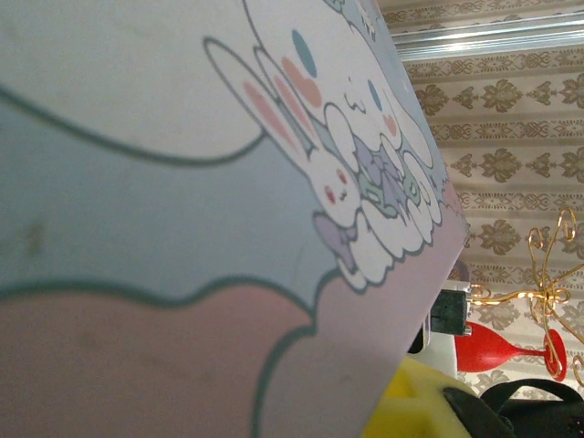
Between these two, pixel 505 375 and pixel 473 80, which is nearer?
pixel 505 375

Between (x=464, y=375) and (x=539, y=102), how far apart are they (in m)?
0.543

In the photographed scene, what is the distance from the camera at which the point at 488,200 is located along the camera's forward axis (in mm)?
690

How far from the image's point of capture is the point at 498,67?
0.711 meters

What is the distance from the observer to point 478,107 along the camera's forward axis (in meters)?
0.715

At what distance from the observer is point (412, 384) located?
0.212 feet

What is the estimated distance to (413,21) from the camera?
70.3 centimetres

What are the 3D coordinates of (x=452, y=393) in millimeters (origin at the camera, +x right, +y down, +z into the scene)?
(27, 30, 61)

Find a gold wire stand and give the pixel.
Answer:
[547,290]

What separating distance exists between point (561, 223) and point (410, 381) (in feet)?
2.455

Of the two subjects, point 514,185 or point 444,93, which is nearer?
point 514,185

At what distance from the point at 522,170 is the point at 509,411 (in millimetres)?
584

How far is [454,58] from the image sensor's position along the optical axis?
73.9 cm

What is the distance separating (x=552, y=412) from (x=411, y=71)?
0.709 m

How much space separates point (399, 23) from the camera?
709 mm

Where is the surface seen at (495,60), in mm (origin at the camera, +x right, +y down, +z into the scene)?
(406, -323, 715)

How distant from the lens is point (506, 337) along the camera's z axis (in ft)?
2.119
